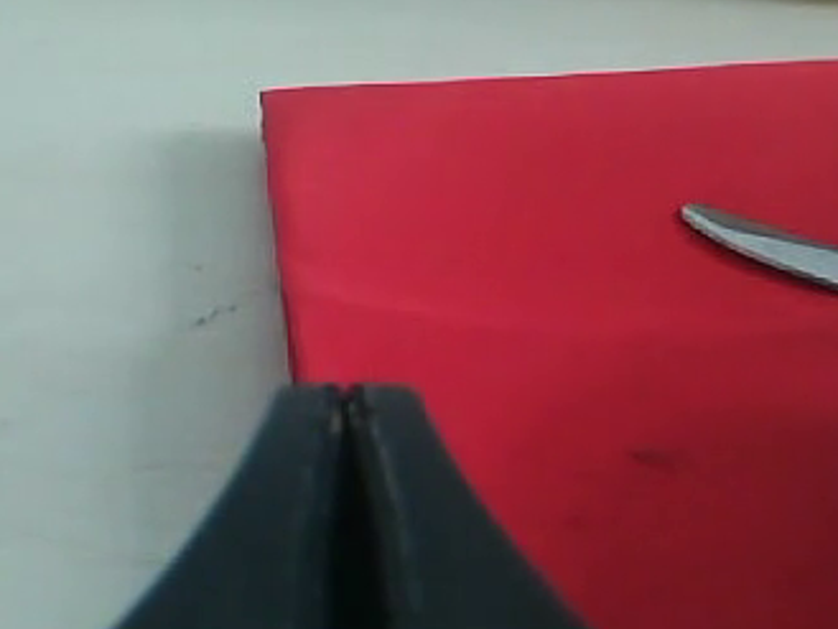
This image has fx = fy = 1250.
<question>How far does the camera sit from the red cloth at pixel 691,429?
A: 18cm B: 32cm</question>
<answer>B</answer>
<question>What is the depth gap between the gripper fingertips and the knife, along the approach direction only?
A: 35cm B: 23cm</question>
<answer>B</answer>
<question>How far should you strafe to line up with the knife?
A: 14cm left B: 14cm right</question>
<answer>B</answer>
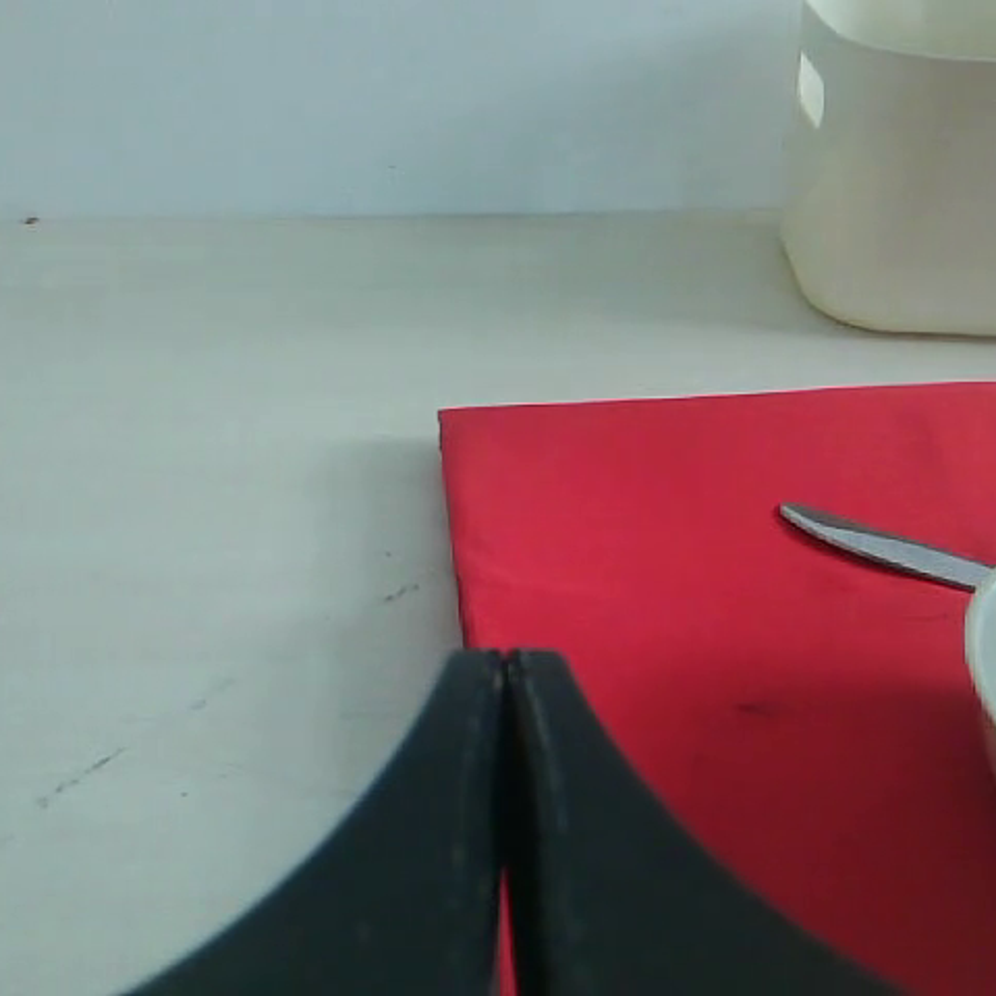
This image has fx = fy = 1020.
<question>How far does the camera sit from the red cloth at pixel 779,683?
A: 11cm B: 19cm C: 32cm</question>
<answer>C</answer>
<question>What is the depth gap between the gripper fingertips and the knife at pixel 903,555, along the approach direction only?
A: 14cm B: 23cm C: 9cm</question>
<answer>B</answer>
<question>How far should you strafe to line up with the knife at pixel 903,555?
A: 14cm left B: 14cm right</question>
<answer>B</answer>
